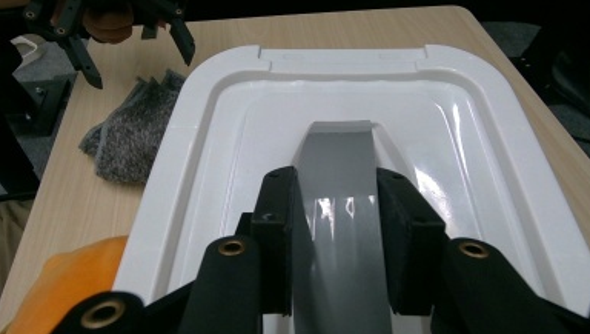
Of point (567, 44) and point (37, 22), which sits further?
point (567, 44)

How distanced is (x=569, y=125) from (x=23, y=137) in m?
2.14

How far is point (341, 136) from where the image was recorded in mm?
112

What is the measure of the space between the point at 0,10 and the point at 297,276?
486 millimetres

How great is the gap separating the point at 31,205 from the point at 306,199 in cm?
50.2

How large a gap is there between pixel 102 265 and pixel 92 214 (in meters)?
0.15

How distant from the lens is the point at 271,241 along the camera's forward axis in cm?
7.2

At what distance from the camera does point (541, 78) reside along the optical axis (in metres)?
1.45

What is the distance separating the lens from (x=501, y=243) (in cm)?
12.1

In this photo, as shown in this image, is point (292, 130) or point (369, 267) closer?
point (369, 267)

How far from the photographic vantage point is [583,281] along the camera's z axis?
0.303 ft

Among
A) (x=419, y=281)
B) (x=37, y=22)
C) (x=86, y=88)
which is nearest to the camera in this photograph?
(x=419, y=281)

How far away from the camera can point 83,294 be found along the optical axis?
184 millimetres

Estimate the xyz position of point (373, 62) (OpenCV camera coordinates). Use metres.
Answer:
(0.044, -0.058, 0.185)

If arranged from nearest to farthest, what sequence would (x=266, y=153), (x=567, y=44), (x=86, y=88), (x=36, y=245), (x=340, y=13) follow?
1. (x=266, y=153)
2. (x=36, y=245)
3. (x=86, y=88)
4. (x=340, y=13)
5. (x=567, y=44)

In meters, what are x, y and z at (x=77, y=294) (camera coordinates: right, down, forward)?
(-0.120, 0.071, 0.184)

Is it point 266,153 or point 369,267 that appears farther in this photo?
point 266,153

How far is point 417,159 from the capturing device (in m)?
0.16

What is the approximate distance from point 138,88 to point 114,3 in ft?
0.32

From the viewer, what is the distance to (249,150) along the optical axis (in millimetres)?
165

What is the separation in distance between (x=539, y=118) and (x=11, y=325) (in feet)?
1.77

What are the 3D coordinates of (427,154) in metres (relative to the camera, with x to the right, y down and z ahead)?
(0.065, -0.006, 0.162)

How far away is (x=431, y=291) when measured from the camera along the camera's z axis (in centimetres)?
7.4
